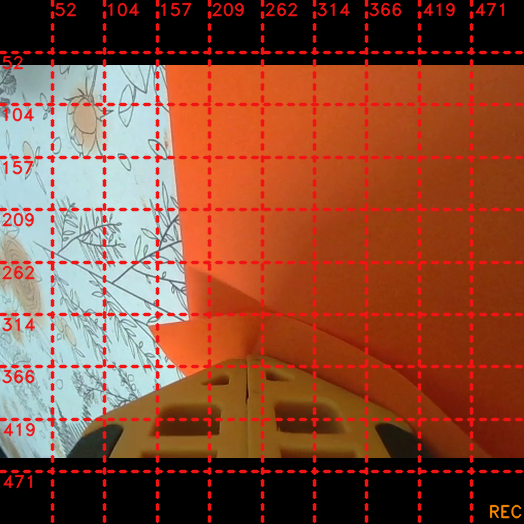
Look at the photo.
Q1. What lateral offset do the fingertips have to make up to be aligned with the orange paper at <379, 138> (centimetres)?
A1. 1.9 centimetres right

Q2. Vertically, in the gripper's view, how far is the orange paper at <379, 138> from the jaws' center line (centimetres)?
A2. 5.8 centimetres up

